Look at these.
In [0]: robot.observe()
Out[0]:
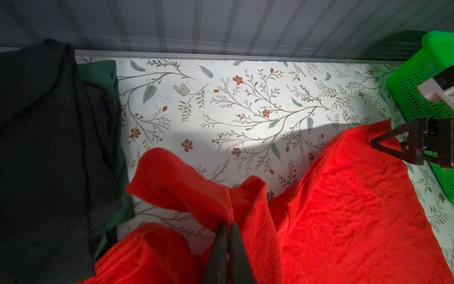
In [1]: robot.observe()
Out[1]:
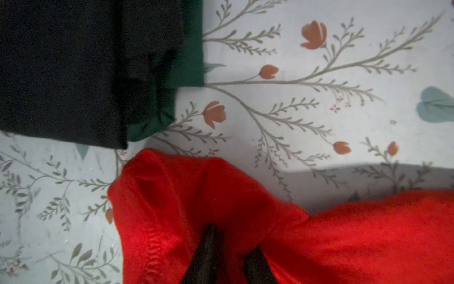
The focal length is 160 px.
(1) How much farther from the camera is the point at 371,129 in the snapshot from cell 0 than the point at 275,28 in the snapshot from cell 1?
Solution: 21.9 cm
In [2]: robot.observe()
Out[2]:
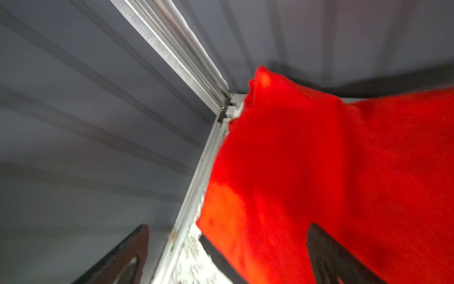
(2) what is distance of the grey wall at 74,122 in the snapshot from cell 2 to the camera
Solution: 18.7 cm
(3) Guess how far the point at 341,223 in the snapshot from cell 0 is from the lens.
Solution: 25.3 cm
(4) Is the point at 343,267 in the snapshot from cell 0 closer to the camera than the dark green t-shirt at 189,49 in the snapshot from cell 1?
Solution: no
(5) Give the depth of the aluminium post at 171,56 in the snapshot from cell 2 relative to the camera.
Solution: 27.0 cm
